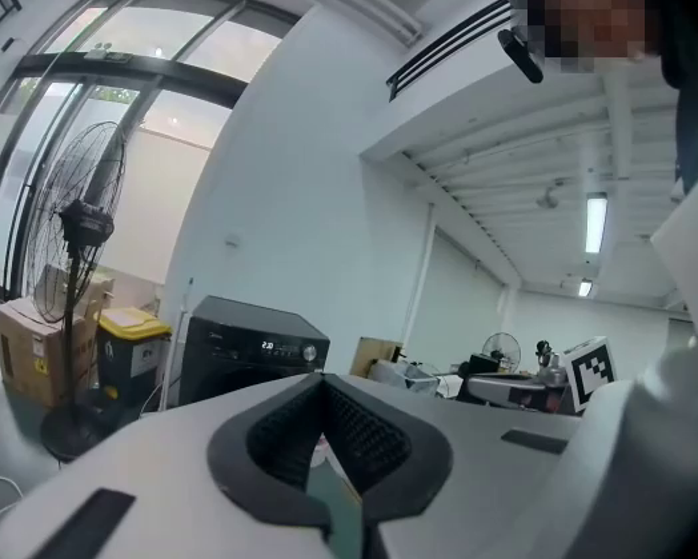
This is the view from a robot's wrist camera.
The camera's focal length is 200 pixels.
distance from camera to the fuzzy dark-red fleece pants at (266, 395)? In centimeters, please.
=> I can't see the fuzzy dark-red fleece pants here.
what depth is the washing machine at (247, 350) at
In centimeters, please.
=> 69 cm, roughly.
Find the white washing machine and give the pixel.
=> I can't see the white washing machine here.
